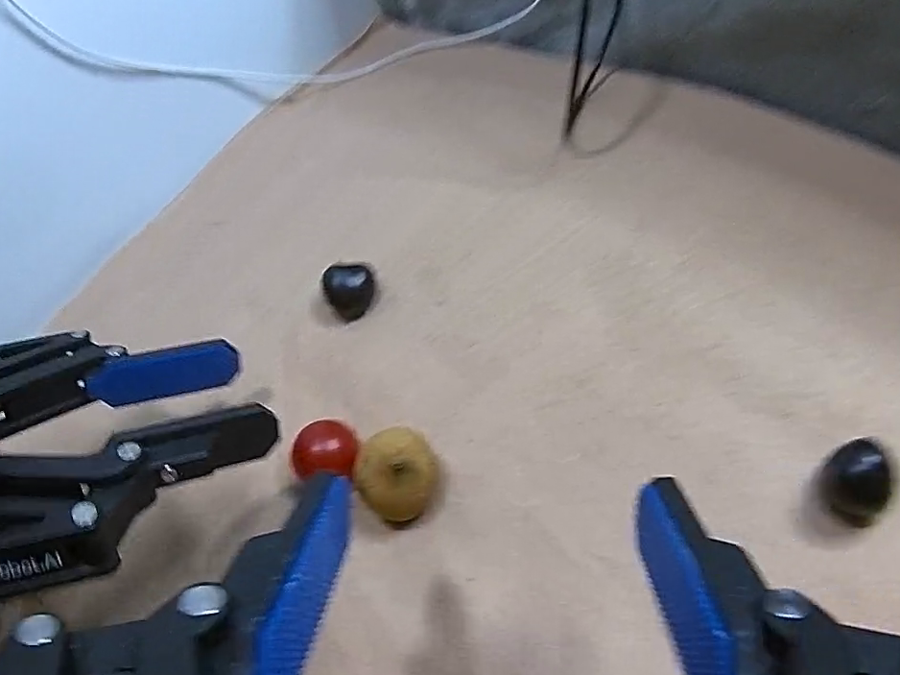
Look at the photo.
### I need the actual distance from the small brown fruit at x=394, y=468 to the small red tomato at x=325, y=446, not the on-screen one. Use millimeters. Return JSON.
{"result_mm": 33}

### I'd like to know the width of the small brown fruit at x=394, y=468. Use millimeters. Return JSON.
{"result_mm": 25}

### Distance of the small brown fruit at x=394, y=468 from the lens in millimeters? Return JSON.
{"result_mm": 171}

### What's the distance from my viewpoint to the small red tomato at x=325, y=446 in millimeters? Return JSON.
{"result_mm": 190}

